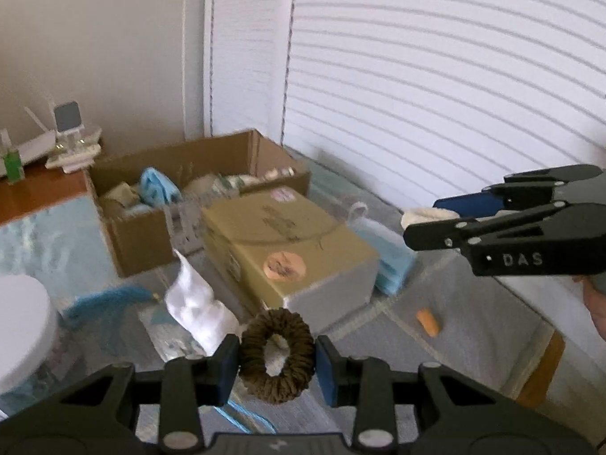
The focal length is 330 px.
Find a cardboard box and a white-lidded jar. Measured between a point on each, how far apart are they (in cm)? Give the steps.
Cardboard box: at (277, 248), depth ≈ 24.8 cm
White-lidded jar: at (3, 349), depth ≈ 14.7 cm
Difference in the image plane ≈ 18.0 cm
Depth difference = 24.8 - 14.7 = 10.1 cm
Total distance = √(difference in the image plane² + depth difference²) = √(18.0² + 10.1²) = 20.6 cm
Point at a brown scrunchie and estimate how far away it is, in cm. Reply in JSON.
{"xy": [282, 387], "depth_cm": 13.9}
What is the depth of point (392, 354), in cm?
25.1
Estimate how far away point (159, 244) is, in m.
0.30
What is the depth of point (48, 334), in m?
0.17
